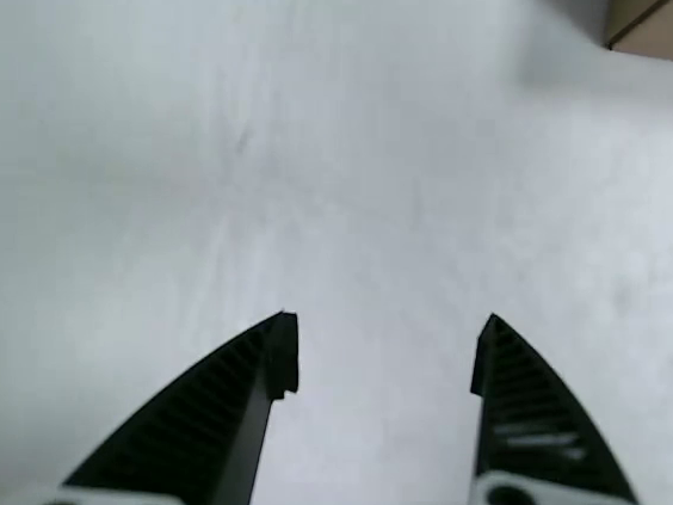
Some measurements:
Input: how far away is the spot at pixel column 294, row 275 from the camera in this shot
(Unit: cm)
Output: around 21.5 cm
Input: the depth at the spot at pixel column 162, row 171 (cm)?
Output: around 21.9 cm
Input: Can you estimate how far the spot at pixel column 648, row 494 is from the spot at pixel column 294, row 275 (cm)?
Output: around 16.0 cm
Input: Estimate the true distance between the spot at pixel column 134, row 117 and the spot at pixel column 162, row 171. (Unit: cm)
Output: around 2.5 cm
